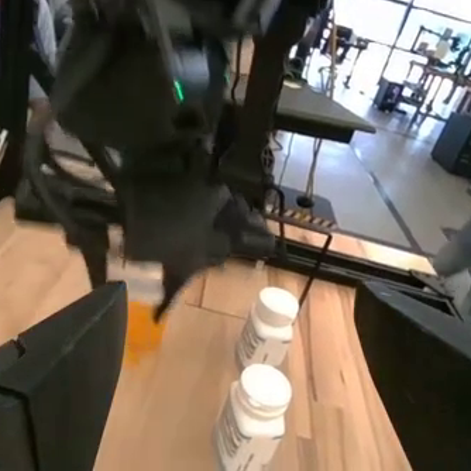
**Question:** Which has the larger depth value, the whitish medicine bottle at pixel (250,430) or the white cap at pixel (278,302)?
**Answer:** The white cap

**Question:** Before the grasp: does the white cap at pixel (278,302) fit within a 24 mm grip aperture?
**Answer:** No

